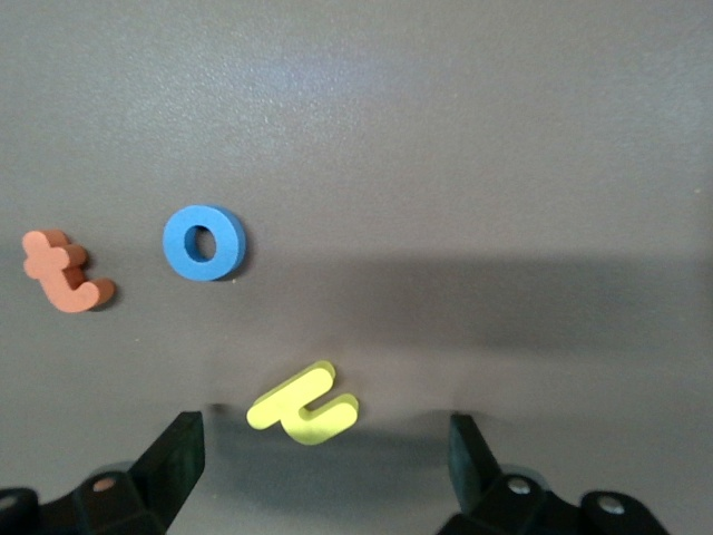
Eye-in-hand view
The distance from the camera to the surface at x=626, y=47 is 125 mm.
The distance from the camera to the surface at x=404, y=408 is 148 mm.
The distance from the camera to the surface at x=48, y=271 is 142 mm.
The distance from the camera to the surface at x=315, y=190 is 138 mm.
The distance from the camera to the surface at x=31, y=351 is 156 mm.
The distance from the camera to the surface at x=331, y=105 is 134 mm.
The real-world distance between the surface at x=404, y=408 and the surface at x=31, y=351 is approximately 137 mm.
